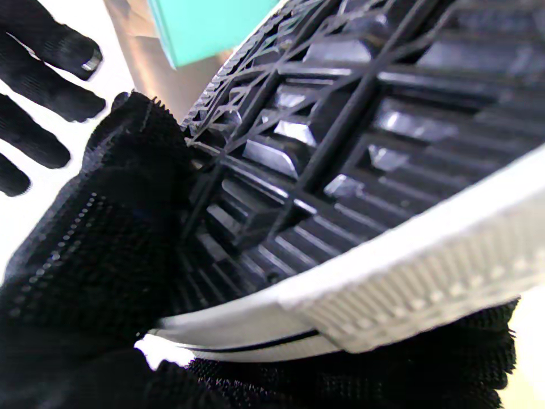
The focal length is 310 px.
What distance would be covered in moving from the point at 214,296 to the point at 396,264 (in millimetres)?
35

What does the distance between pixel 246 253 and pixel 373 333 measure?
28 mm

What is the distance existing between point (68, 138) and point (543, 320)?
684mm

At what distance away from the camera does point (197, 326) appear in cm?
6.3

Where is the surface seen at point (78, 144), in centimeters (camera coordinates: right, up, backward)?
(-35.2, 10.8, -56.3)

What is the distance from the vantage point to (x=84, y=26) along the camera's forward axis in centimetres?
64.2

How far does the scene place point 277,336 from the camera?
6.0 centimetres

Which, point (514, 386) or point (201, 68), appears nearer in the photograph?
point (514, 386)

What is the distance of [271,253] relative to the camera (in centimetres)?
5.9

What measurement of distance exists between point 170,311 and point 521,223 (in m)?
0.07

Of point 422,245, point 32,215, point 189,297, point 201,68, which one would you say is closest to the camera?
point 422,245

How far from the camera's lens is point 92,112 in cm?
17.4

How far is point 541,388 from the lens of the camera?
7.98 inches

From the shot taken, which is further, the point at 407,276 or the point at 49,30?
the point at 49,30

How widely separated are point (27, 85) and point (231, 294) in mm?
181

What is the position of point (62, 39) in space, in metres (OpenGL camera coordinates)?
(-0.108, 0.085, -0.161)

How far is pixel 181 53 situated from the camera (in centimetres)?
41.3

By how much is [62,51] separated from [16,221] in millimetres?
466

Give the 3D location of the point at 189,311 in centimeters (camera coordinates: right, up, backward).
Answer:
(-1.7, -2.2, -6.5)

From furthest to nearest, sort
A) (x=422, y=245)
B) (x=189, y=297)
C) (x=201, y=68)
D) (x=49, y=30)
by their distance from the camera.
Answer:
1. (x=201, y=68)
2. (x=49, y=30)
3. (x=189, y=297)
4. (x=422, y=245)

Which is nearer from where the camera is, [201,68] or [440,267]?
[440,267]

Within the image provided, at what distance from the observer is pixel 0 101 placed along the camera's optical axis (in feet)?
0.57

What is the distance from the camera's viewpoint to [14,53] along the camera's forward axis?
16.2 cm
